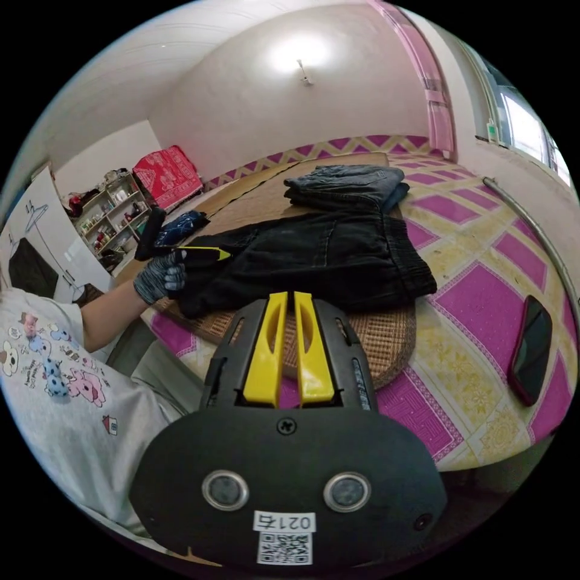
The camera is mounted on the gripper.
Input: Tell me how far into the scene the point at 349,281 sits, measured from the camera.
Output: 0.232 meters
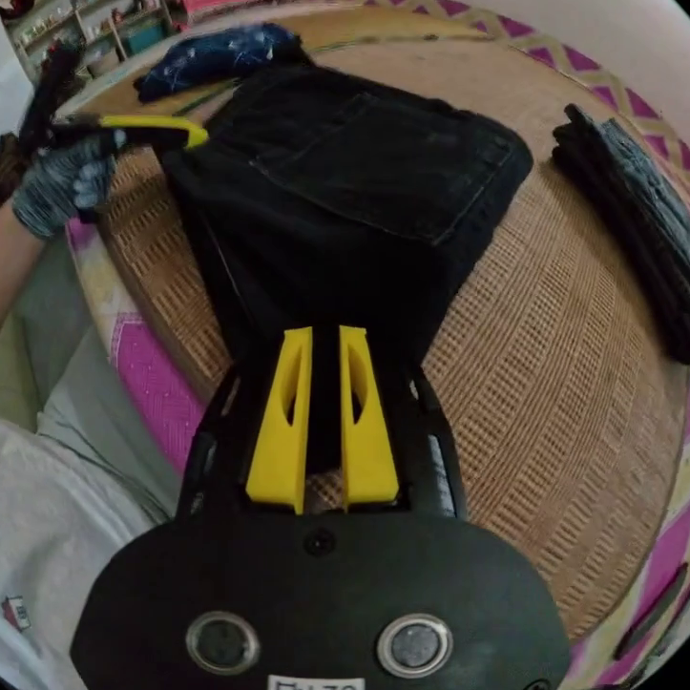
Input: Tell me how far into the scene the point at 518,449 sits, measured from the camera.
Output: 0.131 meters
